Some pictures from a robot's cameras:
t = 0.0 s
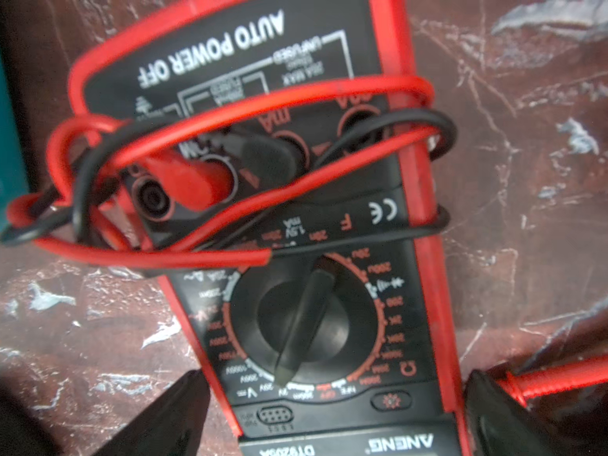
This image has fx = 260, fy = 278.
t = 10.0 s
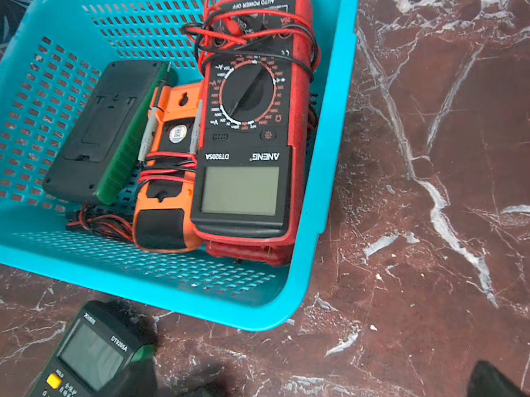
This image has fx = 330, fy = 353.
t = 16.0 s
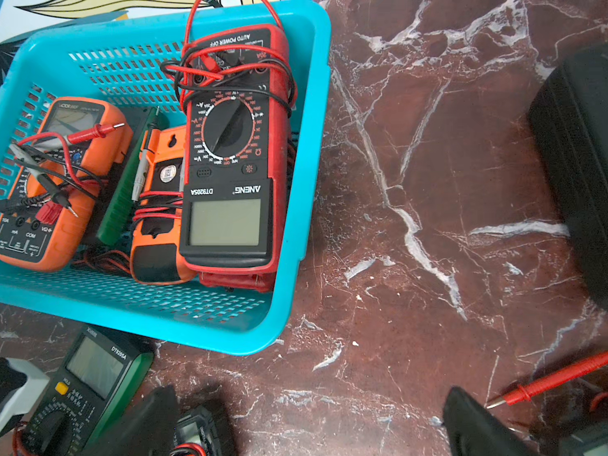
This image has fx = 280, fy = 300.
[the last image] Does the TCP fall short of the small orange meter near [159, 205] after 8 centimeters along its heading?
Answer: yep
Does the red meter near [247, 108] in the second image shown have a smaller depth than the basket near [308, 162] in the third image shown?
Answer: nope
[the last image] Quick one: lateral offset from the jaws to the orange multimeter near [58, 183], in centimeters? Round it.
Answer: left: 25 centimeters
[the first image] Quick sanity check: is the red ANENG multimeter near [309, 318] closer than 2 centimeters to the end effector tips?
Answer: nope
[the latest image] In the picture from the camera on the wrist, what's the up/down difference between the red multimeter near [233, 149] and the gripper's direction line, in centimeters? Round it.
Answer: up: 5 centimeters
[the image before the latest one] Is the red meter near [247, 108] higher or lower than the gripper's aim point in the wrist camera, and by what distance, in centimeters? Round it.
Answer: up: 3 centimeters
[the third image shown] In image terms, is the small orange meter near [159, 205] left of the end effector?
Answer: yep
